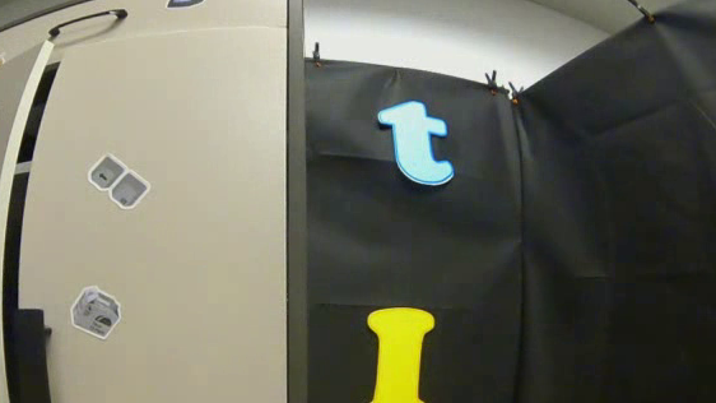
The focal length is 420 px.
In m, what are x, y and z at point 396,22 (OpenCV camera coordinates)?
(0.166, -0.755, 1.347)

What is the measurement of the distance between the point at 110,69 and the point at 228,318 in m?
0.326

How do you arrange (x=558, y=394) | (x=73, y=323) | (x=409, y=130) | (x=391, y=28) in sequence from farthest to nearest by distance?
1. (x=391, y=28)
2. (x=409, y=130)
3. (x=558, y=394)
4. (x=73, y=323)

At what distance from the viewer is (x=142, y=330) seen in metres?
0.284

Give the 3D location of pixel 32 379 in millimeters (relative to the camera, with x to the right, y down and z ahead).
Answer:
(-267, 149, 221)

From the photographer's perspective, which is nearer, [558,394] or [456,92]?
[558,394]

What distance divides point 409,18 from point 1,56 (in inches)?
51.15

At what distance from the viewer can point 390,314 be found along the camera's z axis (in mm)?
933

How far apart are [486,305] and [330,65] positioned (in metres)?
0.881

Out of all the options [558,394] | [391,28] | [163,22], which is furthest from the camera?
[391,28]

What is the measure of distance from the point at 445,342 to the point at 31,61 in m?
1.019

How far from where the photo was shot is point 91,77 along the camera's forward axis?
13.86 inches

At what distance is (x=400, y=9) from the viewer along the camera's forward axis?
1.385 metres

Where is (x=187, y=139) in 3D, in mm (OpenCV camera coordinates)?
(-151, -71, 348)

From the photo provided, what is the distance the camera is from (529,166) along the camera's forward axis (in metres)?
1.169

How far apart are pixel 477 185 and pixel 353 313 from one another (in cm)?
53.2

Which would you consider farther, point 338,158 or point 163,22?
point 338,158

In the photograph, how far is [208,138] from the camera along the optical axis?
0.352m

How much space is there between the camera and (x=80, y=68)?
35.4cm

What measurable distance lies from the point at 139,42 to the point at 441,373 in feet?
3.215

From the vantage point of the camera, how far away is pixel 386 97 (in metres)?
1.158

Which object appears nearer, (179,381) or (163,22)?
(179,381)

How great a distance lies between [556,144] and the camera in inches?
43.35
